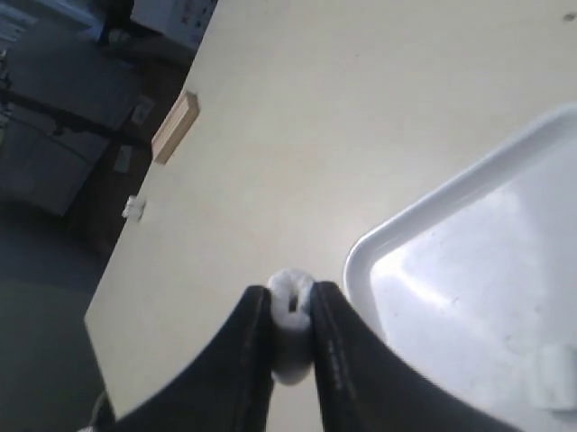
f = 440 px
hand lateral shift for the tray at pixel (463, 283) (inches; positive means right) = 4.0
the tray range from camera (inches) = 10.2
